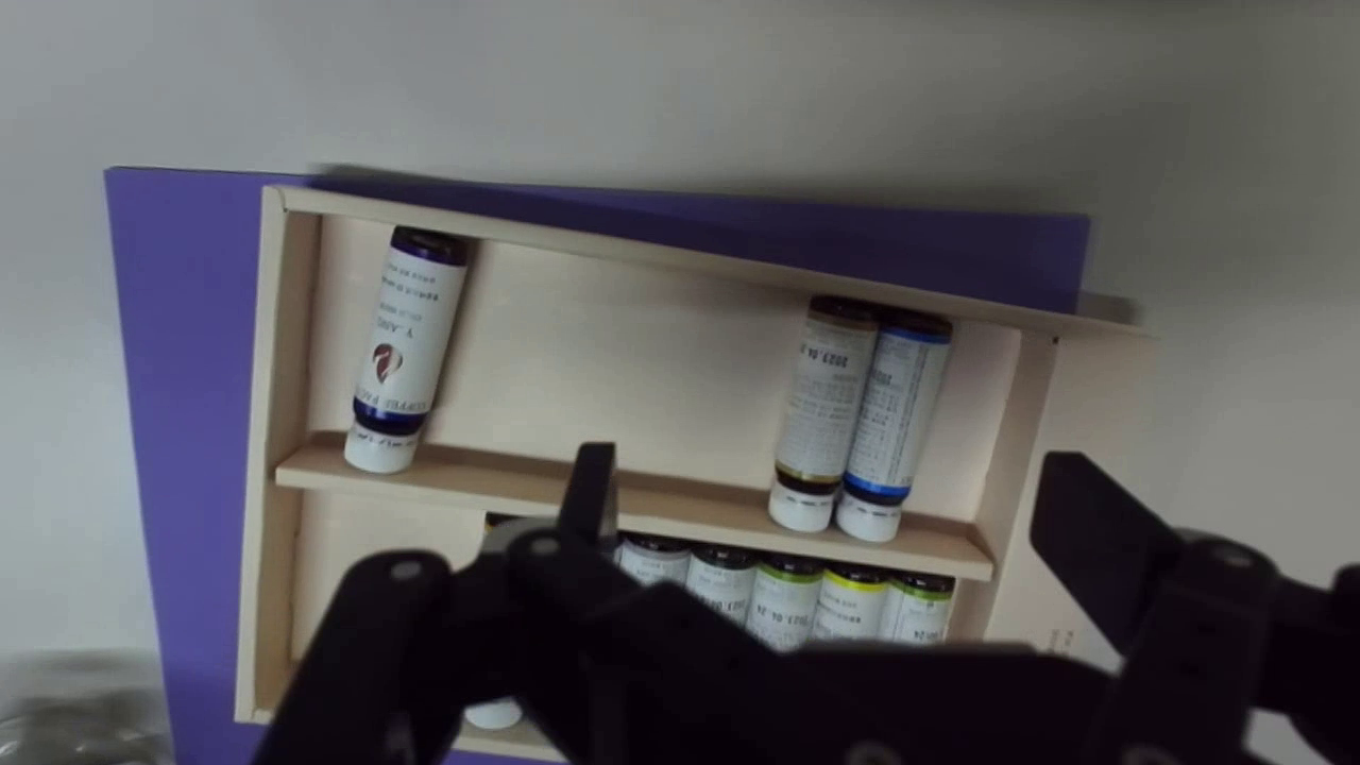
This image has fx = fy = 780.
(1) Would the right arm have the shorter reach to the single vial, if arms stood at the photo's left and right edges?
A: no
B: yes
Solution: A
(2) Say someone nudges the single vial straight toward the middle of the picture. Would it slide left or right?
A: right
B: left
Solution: A
